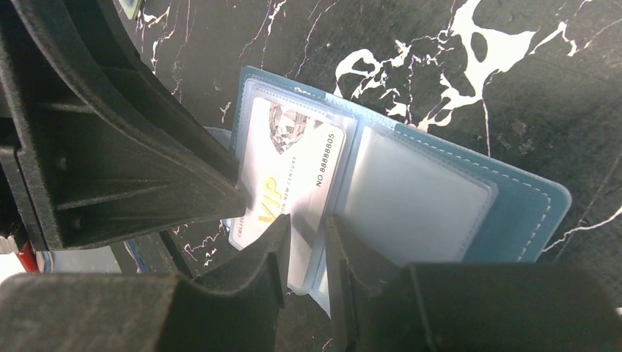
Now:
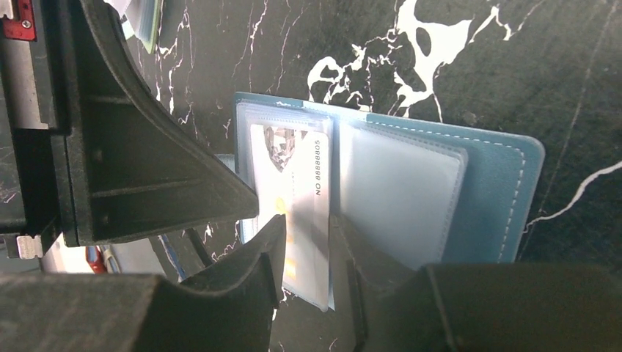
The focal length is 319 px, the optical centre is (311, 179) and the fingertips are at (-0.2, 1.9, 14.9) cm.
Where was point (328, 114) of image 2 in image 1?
[354, 112]
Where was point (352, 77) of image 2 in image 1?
[390, 73]
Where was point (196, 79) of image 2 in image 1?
[190, 55]
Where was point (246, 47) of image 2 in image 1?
[262, 27]
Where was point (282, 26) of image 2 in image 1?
[312, 10]
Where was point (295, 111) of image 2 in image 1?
[315, 102]
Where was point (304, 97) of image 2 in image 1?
[328, 87]
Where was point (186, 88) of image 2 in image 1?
[175, 63]
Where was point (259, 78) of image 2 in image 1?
[274, 62]
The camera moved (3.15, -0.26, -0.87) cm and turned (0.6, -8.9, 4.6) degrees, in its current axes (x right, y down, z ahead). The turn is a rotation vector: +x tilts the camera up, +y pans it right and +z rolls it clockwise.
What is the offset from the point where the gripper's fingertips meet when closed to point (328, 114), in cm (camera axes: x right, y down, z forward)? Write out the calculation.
Same point in image 1: (354, 112)
Lens distortion: small
Without the rotation = (354, 112) rotated by (-0.6, 8.9, -4.6) degrees = (400, 108)
Parallax in x = 400 − 328 = 72 px
Pixels from centre = 400 − 311 = 89 px
Depth = (focal length × move right − pixels from centre × move ahead) / parallax = (319 × 3.15 − 89 × (-0.87)) / 72 = (1004.85 − (-77.43)) / 72 = 1082.28 / 72 = 15.0 cm
Right of the camera = (x − centre x) × depth / focal length = (328 − 311) × 15.0 / 319 = 0.8 cm
Down from the camera = (y − centre y) × depth / focal length = (114 − 179) × 15.0 / 319 = -3.1 cm
Offset = (right, down, depth) − fingertips = (0.8, -3.1, 15.0) − (-0.2, 1.9, 14.9) = (1.0, -5.0, 0.1) cm
Would closing now pinch that exact spot? no
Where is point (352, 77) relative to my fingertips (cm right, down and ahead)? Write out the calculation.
Same point in image 1: (390, 73)
Lens distortion: small
Without the rotation = (390, 73) rotated by (-0.6, 8.9, -4.6) degrees = (435, 63)
Parallax in x = 435 − 352 = 83 px
Pixels from centre = 435 − 311 = 124 px
Depth = (focal length × move right − pixels from centre × move ahead) / parallax = (319 × 3.15 − 124 × (-0.87)) / 83 = (1004.85 − (-107.88)) / 83 = 1112.73 / 83 = 13.4 cm
Right of the camera = (x − centre x) × depth / focal length = (352 − 311) × 13.4 / 319 = 1.7 cm
Down from the camera = (y − centre y) × depth / focal length = (77 − 179) × 13.4 / 319 = -4.3 cm
Offset = (right, down, depth) − fingertips = (1.7, -4.3, 13.4) − (-0.2, 1.9, 14.9) = (1.9, -6.2, -1.5) cm
Would closing now pinch that exact spot? no
